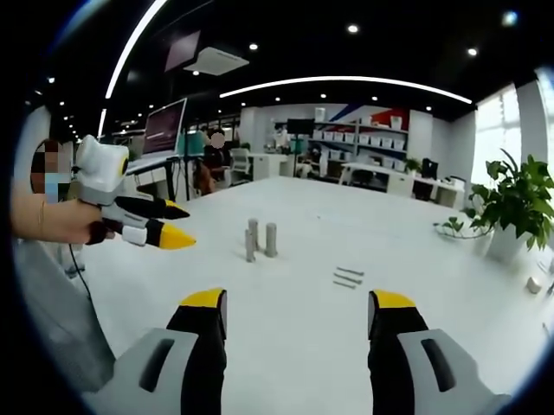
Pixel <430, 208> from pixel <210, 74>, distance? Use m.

4.54m

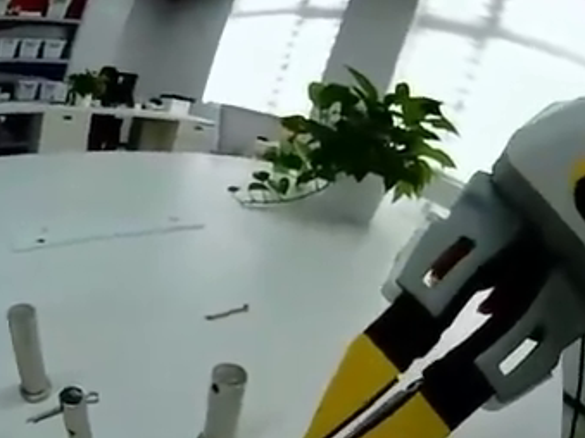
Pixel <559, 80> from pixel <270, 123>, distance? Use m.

1.97m

